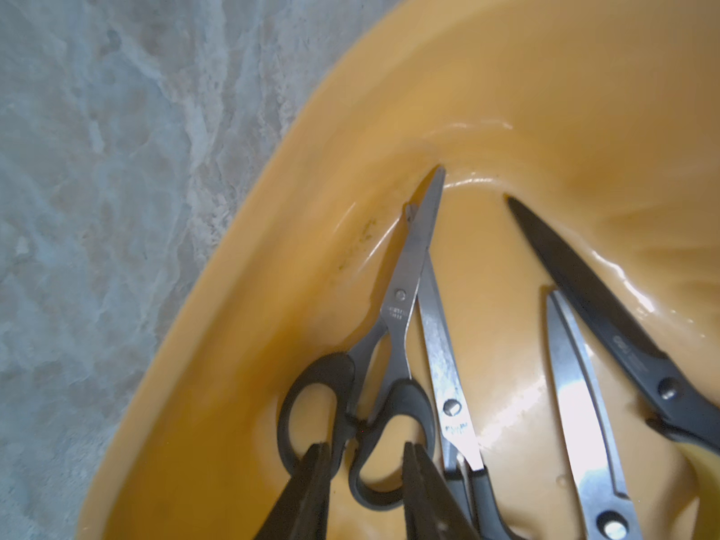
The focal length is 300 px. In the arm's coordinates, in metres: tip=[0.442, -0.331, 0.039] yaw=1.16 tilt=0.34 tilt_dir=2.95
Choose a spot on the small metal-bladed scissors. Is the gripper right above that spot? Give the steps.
Small metal-bladed scissors: pixel (403, 299)
Where the gripper would land: (376, 417)
Offset right in the picture ≈ 0.010 m
Offset up in the picture ≈ 0.040 m
Picture right, in the arm's axes = (cos(yaw), sin(yaw)) = (cos(1.16), sin(1.16)) = (0.399, 0.917)
Picture up, in the arm's axes = (-sin(yaw), cos(yaw)) = (-0.917, 0.399)
Move = offset right × picture right + offset up × picture up = 0.010 × (0.399, 0.917) + 0.040 × (-0.917, 0.399) = (-0.033, 0.025) m
Goal = tip + move = (0.442, -0.331) + (-0.033, 0.025) = (0.409, -0.306) m
Length of the move = √((-0.033)² + 0.025²) = 0.041 m
Lined up (within 0.02 m)? 0.041 ≥ 0.02, so no
